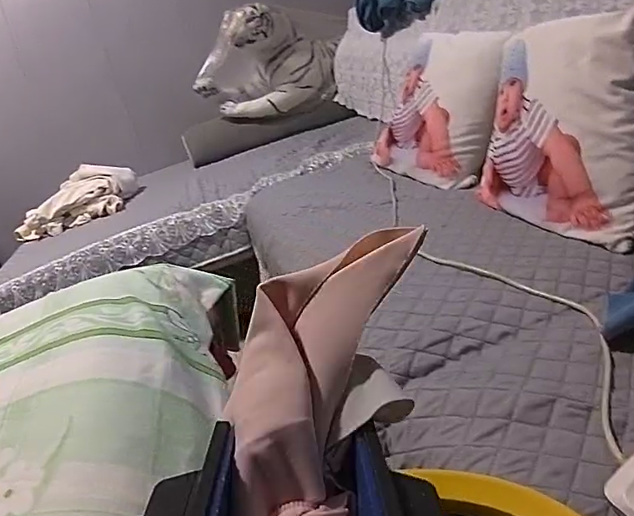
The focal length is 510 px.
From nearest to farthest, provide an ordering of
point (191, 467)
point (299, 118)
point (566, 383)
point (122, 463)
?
point (122, 463), point (191, 467), point (566, 383), point (299, 118)

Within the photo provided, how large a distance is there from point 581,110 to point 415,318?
1.420 feet

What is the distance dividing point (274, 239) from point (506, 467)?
2.437 feet

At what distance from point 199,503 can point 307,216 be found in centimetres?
100.5

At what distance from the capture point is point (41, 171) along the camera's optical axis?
7.075 ft

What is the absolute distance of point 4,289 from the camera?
1371mm

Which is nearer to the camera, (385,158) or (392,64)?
(385,158)

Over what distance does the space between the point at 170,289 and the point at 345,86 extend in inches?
64.41

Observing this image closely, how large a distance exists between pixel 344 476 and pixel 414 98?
1.18m

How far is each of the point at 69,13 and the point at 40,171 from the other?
763mm

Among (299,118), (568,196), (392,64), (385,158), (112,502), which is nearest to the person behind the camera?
(112,502)

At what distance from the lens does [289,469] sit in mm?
105

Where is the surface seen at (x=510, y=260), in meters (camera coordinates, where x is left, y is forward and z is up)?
(-0.286, 0.725, 0.000)

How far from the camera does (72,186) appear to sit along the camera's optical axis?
72.66 inches

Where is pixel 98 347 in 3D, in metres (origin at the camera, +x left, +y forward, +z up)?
(0.239, 0.521, -0.095)

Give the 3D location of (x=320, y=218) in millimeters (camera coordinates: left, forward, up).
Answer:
(-8, 1061, 82)

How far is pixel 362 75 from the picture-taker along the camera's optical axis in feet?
6.36

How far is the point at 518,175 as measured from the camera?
0.85 meters

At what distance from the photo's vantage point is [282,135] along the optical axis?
81.77 inches

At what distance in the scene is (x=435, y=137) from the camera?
3.596ft

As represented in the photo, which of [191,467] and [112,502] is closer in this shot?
[112,502]

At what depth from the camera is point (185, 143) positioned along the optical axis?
210.3 centimetres

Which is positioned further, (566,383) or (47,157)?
(47,157)
